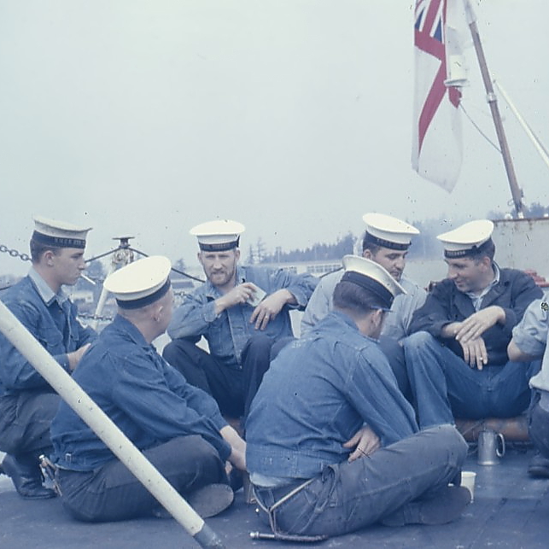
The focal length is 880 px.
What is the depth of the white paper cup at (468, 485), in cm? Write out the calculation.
Opposite edges: (474, 472), (471, 500)
Real span ≈ 10.8 cm
Apparent span = √((474 - 471)² + (500 - 472)²) = 28 px
Depth = focal length · real span / apparent span = 880 · 10.8 / 28 = 339.4 cm
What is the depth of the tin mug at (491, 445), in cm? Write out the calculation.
Opposite edges: (490, 429), (490, 466)
Real span ≈ 16.4 cm
Apparent span = 466 - 429 = 37 px
Depth = focal length · real span / apparent span = 880 · 16.4 / 37 = 390.1 cm
